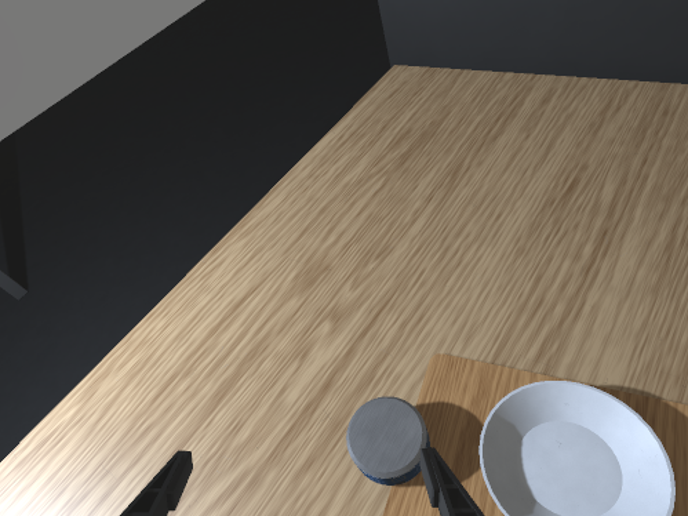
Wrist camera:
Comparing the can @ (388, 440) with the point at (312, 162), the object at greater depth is the point at (312, 162).
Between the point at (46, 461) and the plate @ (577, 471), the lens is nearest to the plate @ (577, 471).
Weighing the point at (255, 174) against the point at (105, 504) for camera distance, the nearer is the point at (105, 504).
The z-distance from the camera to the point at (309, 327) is 0.624 m.
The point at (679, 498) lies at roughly 0.392 m from the camera.
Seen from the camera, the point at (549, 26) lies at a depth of 0.808 m.
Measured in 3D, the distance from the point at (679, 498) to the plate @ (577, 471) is 0.080 m.
